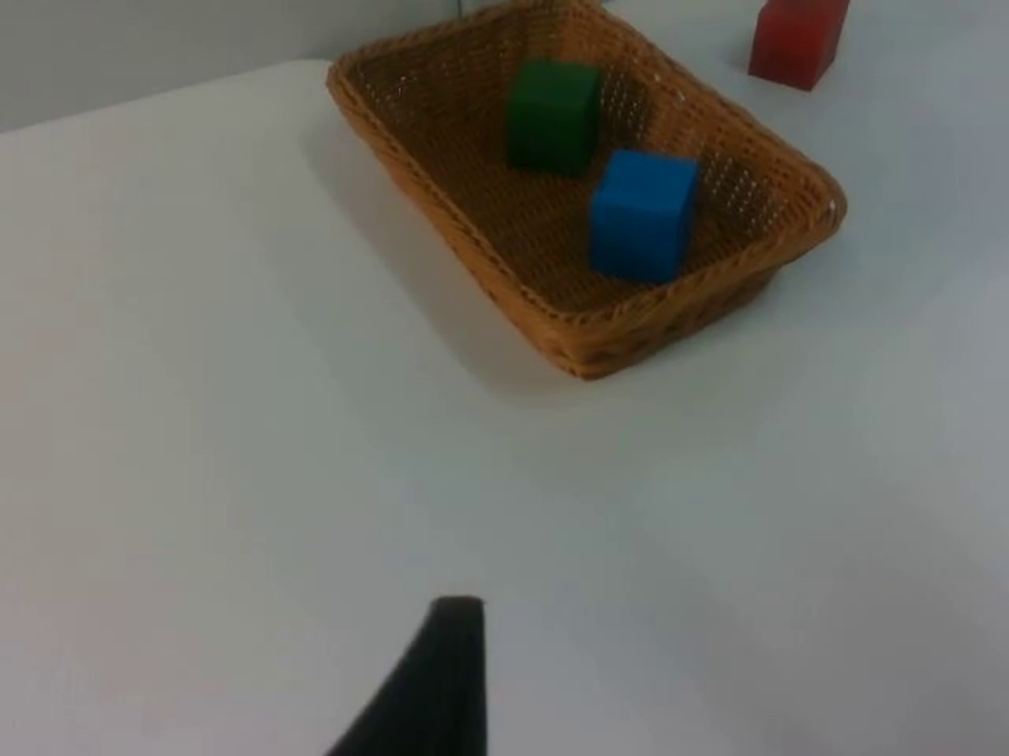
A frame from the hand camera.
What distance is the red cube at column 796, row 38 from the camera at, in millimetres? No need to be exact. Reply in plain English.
The z-distance from the camera to the red cube at column 796, row 38 is 671 mm.
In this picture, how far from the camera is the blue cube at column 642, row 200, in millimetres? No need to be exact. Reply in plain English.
Seen from the camera, the blue cube at column 642, row 200 lies at a depth of 520 mm.
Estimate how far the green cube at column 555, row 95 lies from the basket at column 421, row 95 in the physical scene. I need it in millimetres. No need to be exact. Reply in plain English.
The distance separating the basket at column 421, row 95 and the green cube at column 555, row 95 is roughly 105 mm.
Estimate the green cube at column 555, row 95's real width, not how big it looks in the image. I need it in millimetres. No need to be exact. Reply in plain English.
The green cube at column 555, row 95 measures 60 mm across.
